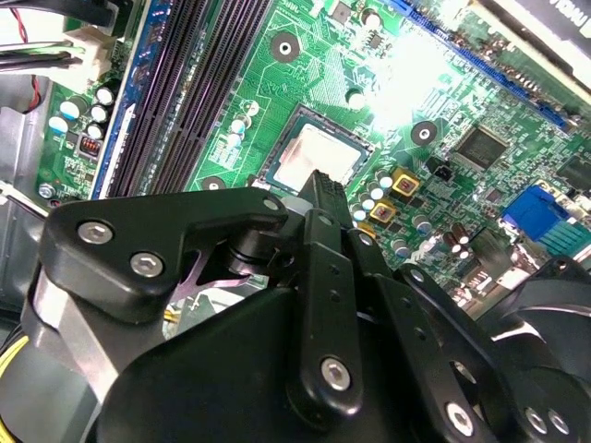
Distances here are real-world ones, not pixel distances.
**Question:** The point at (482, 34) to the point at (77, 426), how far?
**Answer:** 27.7 cm

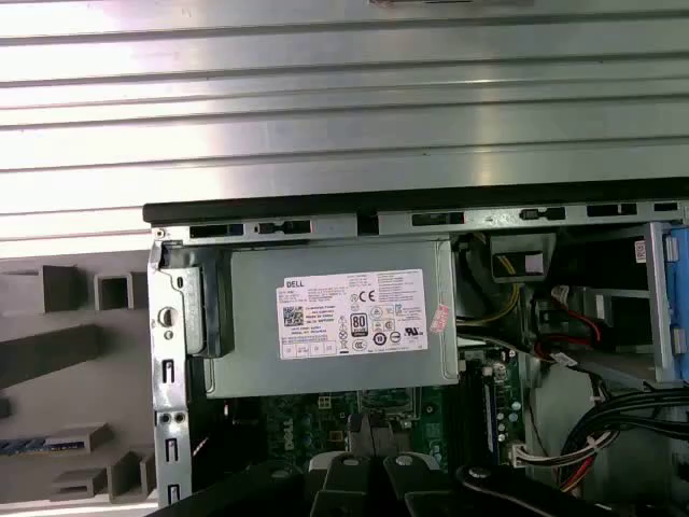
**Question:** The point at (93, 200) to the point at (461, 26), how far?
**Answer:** 37.6 cm

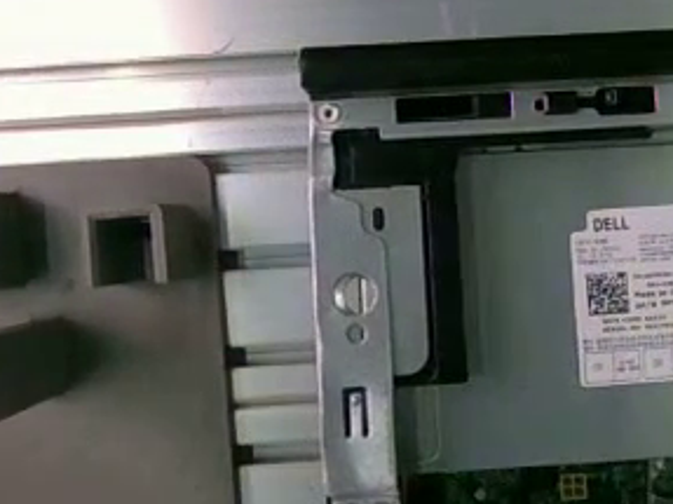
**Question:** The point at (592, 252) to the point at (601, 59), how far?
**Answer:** 4.6 cm

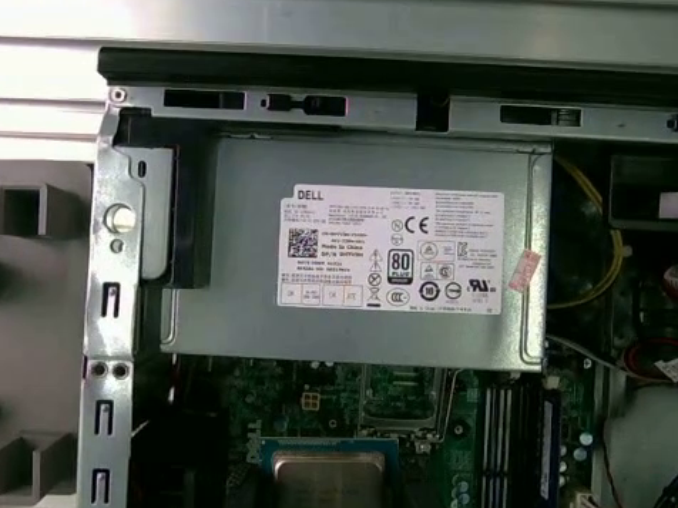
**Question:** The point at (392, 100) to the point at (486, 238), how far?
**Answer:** 5.7 cm

